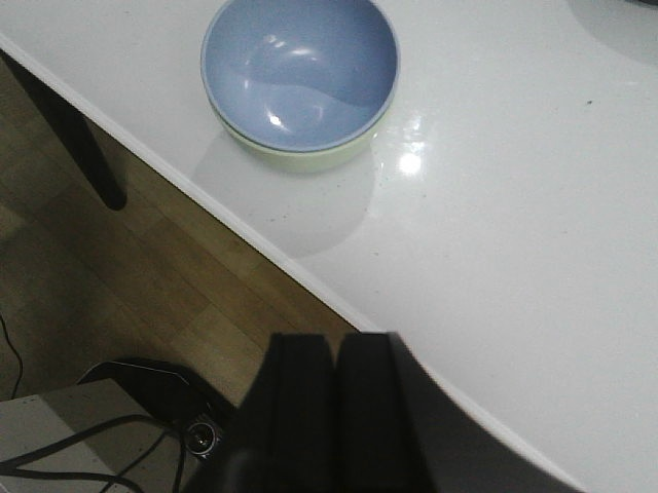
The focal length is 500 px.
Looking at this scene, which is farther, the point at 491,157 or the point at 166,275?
the point at 166,275

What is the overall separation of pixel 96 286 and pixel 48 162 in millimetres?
374

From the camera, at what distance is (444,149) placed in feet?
1.323

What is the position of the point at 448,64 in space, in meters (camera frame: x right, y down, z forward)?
(0.106, -0.147, 0.440)

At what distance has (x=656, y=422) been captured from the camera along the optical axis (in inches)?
12.52

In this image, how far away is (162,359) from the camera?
108.3 centimetres

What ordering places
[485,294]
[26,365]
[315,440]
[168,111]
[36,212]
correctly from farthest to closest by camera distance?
1. [36,212]
2. [26,365]
3. [168,111]
4. [485,294]
5. [315,440]

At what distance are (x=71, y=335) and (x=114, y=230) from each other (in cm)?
25.6

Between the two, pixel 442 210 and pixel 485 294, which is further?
pixel 442 210

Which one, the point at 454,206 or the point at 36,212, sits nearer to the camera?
the point at 454,206

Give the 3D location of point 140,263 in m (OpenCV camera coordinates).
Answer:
(-0.429, 0.067, 1.176)

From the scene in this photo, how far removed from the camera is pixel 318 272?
36.1 cm

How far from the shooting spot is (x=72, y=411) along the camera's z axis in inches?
27.93

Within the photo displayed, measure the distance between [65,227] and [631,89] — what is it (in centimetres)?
118.2

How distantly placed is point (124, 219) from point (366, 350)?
48.14 inches

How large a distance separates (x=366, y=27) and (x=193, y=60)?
6.37 inches

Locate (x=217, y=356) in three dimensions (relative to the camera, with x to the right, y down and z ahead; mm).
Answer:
(-231, 262, 1085)

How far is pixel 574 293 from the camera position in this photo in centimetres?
35.3

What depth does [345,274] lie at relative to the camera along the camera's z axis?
1.181 ft

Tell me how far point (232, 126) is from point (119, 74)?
16.6cm

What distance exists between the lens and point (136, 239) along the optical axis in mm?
1200

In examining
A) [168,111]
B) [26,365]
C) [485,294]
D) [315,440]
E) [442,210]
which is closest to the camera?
[315,440]

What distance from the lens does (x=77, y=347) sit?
109.5cm
